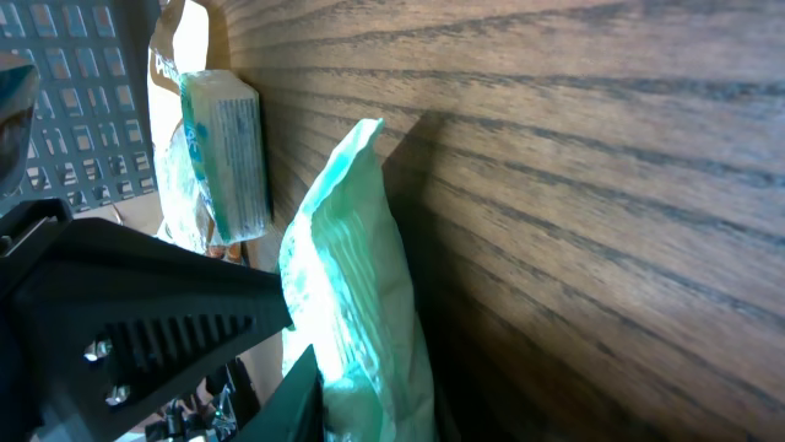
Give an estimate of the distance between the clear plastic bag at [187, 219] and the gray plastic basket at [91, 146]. 24.5 cm.
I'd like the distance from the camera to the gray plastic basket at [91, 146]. 43.5 cm.
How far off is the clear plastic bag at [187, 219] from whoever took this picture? 29.1 cm.
